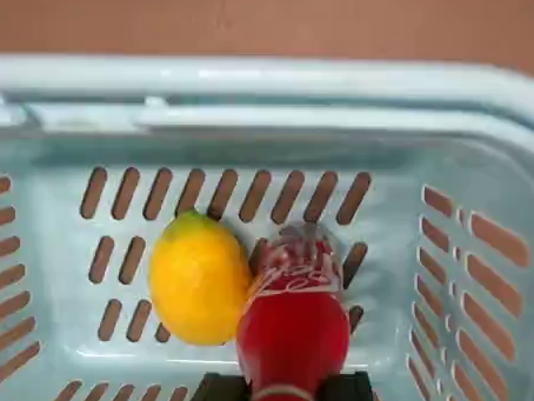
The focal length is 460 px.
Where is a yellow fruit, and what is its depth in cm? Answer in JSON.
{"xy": [198, 278], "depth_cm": 26.2}
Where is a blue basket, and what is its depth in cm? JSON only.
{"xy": [512, 140], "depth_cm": 11.9}
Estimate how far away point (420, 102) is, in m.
0.116
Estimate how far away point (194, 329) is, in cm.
27.4
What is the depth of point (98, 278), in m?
0.324
